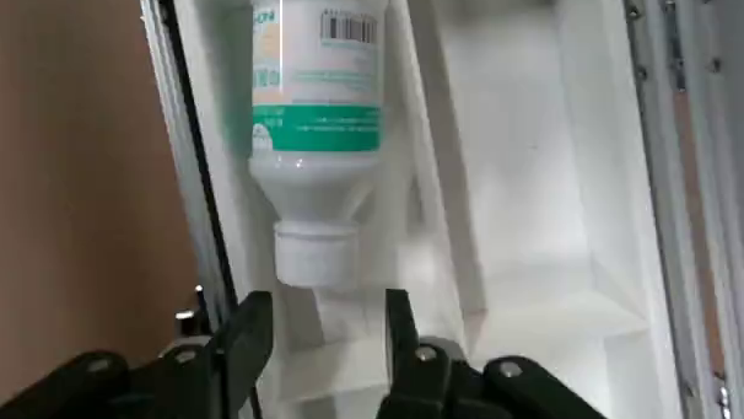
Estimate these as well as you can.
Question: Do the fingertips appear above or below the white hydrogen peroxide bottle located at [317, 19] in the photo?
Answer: below

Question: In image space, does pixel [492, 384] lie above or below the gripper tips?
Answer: below

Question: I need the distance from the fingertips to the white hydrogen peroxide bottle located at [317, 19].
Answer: 94mm

